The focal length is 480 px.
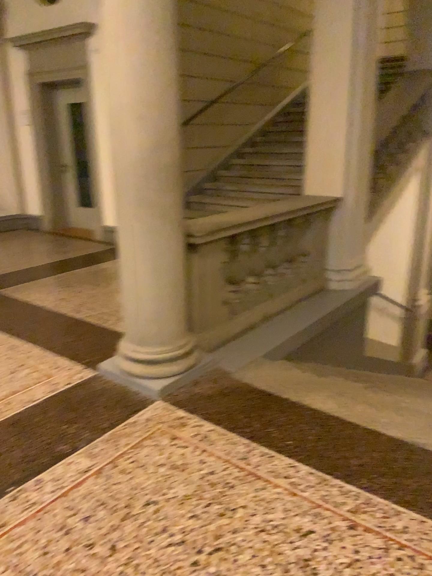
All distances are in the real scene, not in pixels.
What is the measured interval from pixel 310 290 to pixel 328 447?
2193mm

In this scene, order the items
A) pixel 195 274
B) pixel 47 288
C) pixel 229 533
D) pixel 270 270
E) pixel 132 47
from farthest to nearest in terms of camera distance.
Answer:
pixel 47 288
pixel 270 270
pixel 195 274
pixel 132 47
pixel 229 533

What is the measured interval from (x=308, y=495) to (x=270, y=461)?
0.26 m

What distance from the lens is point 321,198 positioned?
4.32m

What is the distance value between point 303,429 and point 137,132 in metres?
1.76

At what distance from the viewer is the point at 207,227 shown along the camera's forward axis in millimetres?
3035

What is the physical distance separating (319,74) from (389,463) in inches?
137

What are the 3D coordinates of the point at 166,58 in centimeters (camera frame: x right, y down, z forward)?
(-24, -112, 240)

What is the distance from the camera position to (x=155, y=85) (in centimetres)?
244

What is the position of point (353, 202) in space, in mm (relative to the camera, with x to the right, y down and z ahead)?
(1316, -754, 4555)

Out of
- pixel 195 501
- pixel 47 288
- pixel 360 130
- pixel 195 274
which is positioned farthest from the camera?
pixel 47 288

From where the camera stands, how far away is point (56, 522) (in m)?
1.88

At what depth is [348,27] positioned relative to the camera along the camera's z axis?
161 inches

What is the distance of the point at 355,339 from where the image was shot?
4.54 metres

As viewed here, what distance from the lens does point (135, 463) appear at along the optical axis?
7.23 feet

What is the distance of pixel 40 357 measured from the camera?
3266 millimetres

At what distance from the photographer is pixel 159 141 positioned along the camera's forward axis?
252cm

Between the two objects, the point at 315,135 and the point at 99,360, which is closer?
the point at 99,360

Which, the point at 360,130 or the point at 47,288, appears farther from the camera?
the point at 47,288

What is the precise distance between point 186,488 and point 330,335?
259 centimetres

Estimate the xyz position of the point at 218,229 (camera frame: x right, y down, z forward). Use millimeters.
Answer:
(21, -341, 3129)

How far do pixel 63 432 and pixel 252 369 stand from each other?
1.20 metres

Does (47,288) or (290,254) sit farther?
(47,288)
